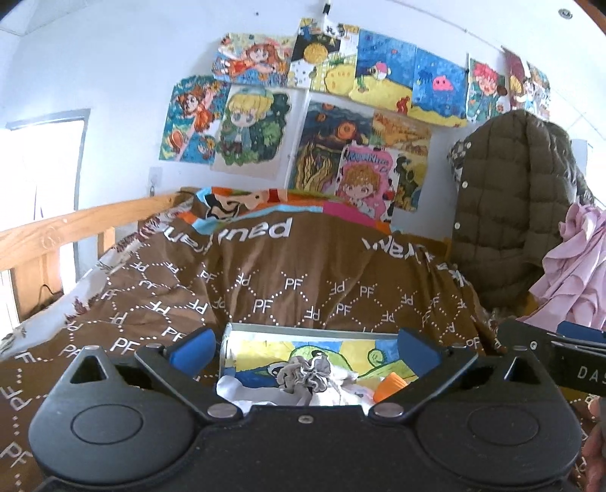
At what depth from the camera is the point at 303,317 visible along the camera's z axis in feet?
1.69

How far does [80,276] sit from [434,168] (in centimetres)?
174.7

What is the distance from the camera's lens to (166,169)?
1011mm

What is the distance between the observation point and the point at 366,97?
3.148 feet

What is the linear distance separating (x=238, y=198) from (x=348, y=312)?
588 mm

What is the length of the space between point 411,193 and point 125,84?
135.2 centimetres

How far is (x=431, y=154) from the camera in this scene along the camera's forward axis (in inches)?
40.37

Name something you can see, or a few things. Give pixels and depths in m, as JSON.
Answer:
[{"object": "brown blanket", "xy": [288, 280], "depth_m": 0.555}]

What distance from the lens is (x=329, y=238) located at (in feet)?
2.17

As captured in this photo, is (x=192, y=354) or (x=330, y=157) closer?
(x=192, y=354)

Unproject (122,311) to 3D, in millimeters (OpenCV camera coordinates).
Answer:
(-272, 74, 352)

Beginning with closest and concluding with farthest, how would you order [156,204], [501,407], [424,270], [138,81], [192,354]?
[501,407] < [192,354] < [424,270] < [156,204] < [138,81]

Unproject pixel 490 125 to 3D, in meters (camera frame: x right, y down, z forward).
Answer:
(0.611, -0.451, 0.717)

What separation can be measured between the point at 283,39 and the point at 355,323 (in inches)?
42.87

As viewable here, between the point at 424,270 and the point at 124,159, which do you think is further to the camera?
the point at 124,159

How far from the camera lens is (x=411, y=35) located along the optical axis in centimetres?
88.0

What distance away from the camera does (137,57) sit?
0.86 m

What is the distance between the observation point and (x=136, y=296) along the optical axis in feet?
1.28
